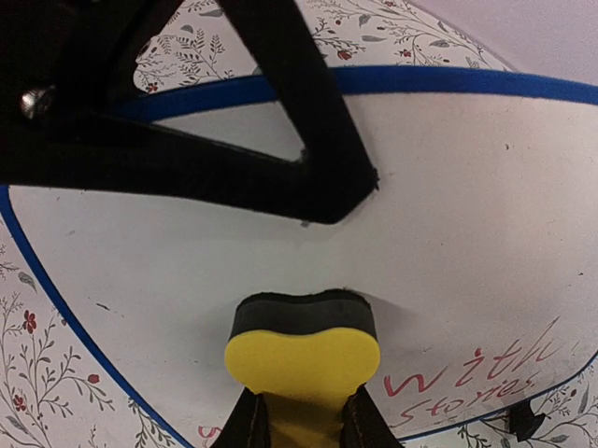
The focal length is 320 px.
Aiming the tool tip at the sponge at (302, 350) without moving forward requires 0.1cm left and 3.0cm up.
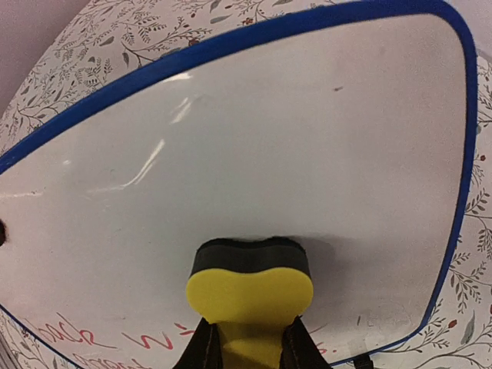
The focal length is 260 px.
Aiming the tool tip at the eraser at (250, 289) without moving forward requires 0.1cm left and 2.9cm up.
